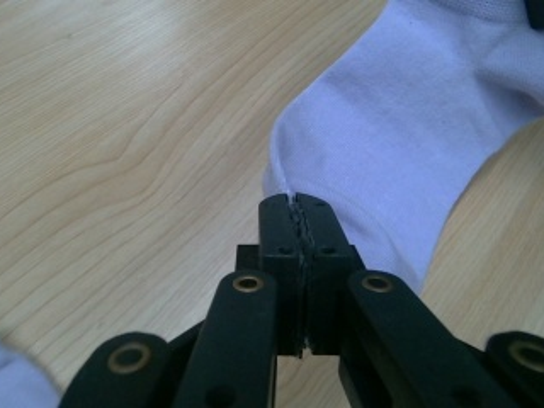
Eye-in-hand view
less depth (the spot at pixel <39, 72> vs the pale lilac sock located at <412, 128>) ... pale lilac sock located at <412, 128>
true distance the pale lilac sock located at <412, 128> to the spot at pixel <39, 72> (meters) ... 0.21
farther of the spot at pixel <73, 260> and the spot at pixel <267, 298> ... spot at pixel <73, 260>
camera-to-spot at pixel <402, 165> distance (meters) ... 0.17
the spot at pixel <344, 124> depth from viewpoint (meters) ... 0.16
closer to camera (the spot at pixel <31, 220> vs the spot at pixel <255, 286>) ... spot at pixel <255, 286>
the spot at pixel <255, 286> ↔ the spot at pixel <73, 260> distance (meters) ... 0.12
